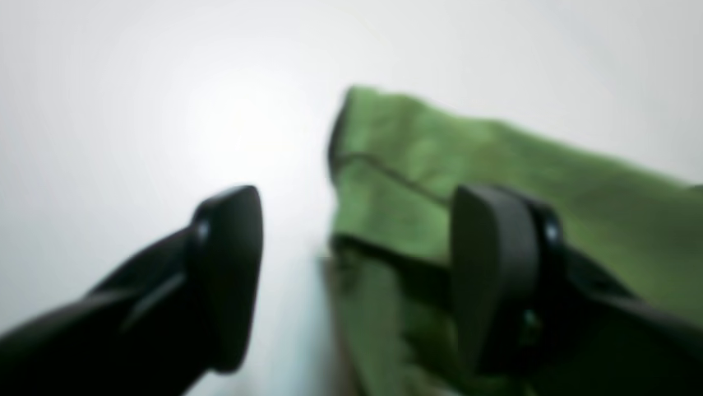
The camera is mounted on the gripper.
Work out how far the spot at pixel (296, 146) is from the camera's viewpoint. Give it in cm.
21.2 cm
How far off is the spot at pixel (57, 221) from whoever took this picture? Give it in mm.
181 mm
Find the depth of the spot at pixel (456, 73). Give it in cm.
24.4 cm
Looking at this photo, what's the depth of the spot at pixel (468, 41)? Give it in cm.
25.3 cm
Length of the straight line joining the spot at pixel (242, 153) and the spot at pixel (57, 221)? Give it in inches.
3.1 in
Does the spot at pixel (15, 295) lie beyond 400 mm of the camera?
No
